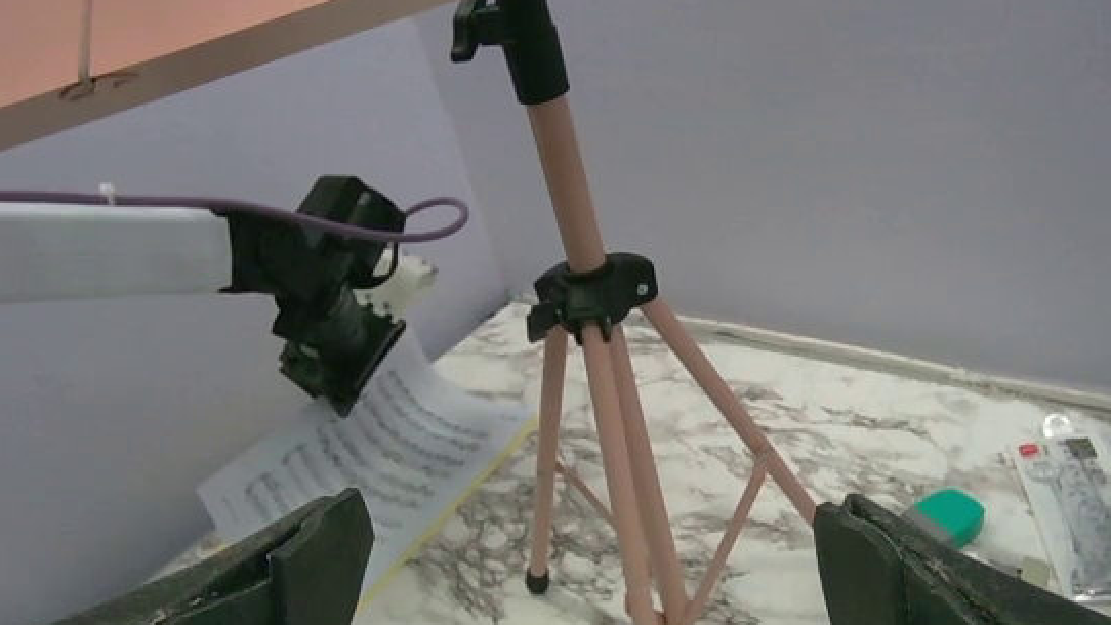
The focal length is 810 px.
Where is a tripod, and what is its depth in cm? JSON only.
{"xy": [593, 289], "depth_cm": 39.9}
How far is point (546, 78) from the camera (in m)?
0.348
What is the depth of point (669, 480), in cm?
73.1
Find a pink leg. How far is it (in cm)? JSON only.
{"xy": [558, 343], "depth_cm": 42.2}
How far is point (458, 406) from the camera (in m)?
0.887
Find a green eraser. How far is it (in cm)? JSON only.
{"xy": [950, 515], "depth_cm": 60.2}
